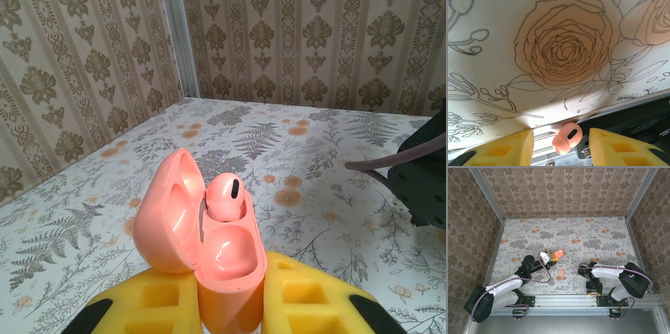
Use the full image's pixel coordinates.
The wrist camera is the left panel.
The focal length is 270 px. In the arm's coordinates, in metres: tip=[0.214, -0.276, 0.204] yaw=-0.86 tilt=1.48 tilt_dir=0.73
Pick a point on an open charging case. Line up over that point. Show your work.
Open charging case: pixel (226, 254)
Going straight down, the gripper lands at: (230, 266)
Error right in the picture ≈ 0.000 m
Error up in the picture ≈ -0.003 m
Picture right, in the arm's axes = (cos(yaw), sin(yaw)) = (cos(-0.86), sin(-0.86)) = (0.652, -0.758)
Picture up, in the arm's axes = (-sin(yaw), cos(yaw)) = (0.758, 0.652)
Move = error right · picture right + error up · picture up = 0.000 · (0.652, -0.758) + (-0.003) · (0.758, 0.652) = (-0.002, -0.002) m
Goal = tip + move = (0.214, -0.276) + (-0.002, -0.002) = (0.212, -0.278) m
Distance to move = √((-0.002)² + (-0.002)²) = 0.003 m
Lined up before moving (within 0.02 m)? 0.003 < 0.02, so yes
